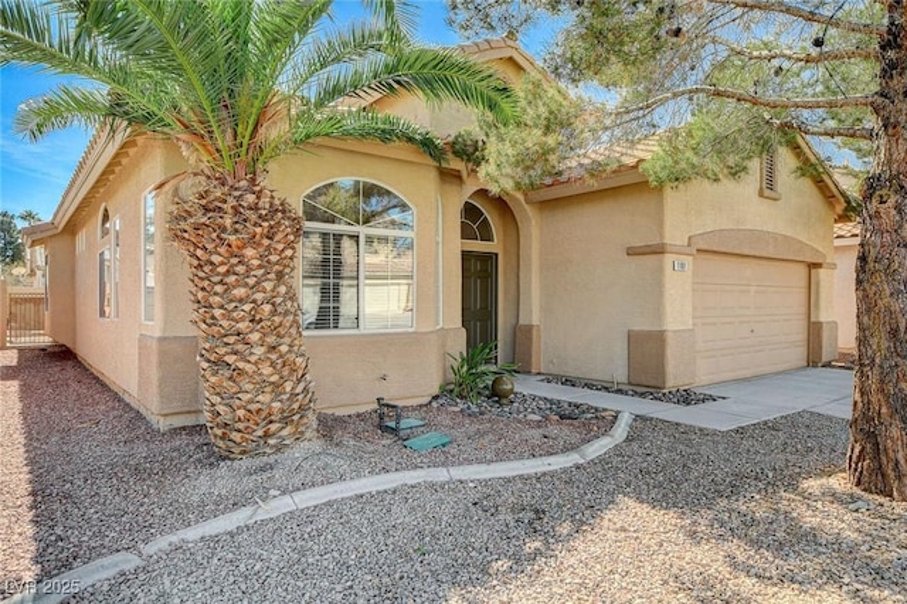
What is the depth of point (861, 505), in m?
4.820
